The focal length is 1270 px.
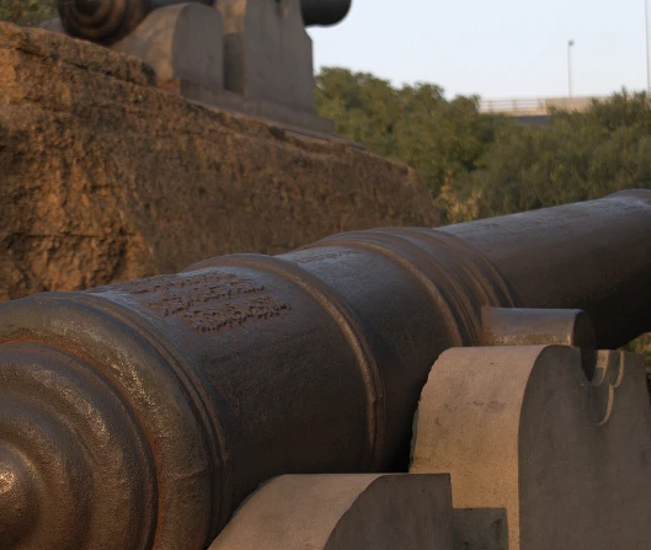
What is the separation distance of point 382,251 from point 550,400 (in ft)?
2.24

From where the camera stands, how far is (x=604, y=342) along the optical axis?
453 centimetres

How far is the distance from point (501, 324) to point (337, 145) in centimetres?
441

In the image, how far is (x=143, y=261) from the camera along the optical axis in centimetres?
534

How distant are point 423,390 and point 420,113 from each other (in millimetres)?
20688

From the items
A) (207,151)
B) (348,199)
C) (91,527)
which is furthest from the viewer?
(348,199)

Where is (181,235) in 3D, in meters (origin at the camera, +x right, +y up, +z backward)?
(-0.65, 0.18, -5.72)

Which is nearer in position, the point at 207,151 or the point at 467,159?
the point at 207,151

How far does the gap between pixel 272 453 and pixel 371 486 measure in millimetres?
260

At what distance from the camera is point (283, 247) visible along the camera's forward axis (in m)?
6.61

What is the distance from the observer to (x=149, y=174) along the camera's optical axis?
568 centimetres

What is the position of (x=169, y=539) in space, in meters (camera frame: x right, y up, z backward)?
(-0.28, -0.47, -2.23)

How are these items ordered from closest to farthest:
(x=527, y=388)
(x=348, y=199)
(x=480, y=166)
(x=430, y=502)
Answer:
1. (x=430, y=502)
2. (x=527, y=388)
3. (x=348, y=199)
4. (x=480, y=166)

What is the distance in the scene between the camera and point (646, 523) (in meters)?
3.83

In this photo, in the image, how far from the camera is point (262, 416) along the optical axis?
2513 millimetres

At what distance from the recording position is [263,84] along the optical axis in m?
9.85

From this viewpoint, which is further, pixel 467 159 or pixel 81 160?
pixel 467 159

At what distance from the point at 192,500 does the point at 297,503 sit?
209mm

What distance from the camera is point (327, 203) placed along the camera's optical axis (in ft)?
23.6

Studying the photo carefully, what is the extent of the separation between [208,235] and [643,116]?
9.96 meters

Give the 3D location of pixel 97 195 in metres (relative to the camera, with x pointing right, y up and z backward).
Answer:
(-0.96, 0.34, -5.33)

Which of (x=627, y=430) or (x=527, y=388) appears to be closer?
(x=527, y=388)

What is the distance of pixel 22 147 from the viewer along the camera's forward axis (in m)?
5.11
